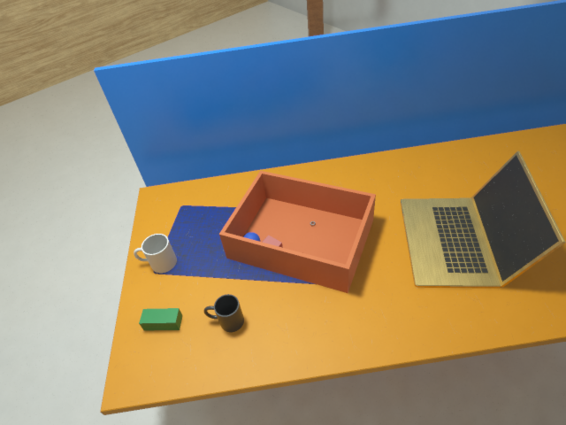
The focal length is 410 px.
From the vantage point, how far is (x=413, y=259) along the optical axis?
48.96 inches

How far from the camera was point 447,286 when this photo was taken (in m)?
1.175

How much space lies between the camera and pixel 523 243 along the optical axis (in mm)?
1119

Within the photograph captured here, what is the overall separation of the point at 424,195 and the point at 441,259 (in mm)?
287

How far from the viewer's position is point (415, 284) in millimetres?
1189

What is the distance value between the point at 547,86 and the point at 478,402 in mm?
1236

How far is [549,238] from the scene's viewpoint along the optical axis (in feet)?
3.426

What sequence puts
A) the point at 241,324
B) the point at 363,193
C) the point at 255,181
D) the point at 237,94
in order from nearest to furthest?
1. the point at 241,324
2. the point at 363,193
3. the point at 255,181
4. the point at 237,94

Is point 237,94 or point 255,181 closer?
point 255,181

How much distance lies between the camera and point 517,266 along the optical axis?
43.99 inches

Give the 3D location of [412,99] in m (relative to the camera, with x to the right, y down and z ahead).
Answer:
(0.495, -0.431, 1.582)

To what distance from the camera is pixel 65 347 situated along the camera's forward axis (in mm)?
1845

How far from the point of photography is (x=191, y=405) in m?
1.623

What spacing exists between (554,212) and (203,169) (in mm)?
1267

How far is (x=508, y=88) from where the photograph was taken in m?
1.601

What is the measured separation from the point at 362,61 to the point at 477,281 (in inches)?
32.19

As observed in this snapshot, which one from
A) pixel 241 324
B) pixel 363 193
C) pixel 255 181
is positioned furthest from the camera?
pixel 255 181

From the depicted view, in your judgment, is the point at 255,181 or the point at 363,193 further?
the point at 255,181

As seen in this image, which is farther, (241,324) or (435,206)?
(435,206)

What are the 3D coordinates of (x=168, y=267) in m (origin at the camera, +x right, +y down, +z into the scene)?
(-0.361, 0.174, 1.305)

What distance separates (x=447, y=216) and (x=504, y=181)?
0.644 ft

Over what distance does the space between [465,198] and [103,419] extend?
1.586 metres

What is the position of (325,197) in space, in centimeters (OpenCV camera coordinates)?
(14.2, -5.1, 137.2)
